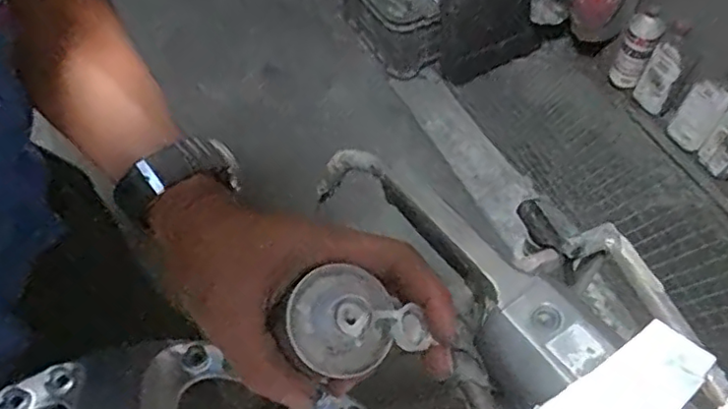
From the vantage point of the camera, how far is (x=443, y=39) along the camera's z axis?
1.507 metres

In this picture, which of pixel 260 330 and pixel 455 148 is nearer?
pixel 260 330

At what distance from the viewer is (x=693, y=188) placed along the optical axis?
1407 mm

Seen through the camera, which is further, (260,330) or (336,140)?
(336,140)

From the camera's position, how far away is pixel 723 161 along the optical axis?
1333 mm

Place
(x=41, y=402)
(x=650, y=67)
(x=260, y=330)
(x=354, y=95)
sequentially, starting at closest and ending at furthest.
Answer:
(x=260, y=330)
(x=41, y=402)
(x=650, y=67)
(x=354, y=95)

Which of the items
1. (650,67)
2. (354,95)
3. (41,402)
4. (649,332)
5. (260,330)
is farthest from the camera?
(354,95)

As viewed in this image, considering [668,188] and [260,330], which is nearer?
[260,330]

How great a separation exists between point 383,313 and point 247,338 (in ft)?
0.227

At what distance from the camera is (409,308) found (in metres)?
0.306

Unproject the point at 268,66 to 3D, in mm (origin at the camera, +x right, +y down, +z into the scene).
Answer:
(-262, -381, 1775)

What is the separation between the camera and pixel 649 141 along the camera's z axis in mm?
1486

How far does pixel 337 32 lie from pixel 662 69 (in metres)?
0.817

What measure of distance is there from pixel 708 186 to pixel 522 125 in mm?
463

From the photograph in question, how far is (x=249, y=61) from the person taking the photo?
1.801 meters

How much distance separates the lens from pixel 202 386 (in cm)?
47.6

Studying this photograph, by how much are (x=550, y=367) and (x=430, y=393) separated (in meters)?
0.551

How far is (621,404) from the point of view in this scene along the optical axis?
1.273 ft

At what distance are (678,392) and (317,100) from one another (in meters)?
1.437

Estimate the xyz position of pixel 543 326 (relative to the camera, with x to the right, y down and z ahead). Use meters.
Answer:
(0.134, 0.091, 0.439)

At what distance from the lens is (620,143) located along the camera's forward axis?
4.981ft

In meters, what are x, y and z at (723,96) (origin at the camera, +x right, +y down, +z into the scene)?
(0.777, -0.233, 1.279)

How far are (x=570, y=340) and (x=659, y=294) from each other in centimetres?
13.3
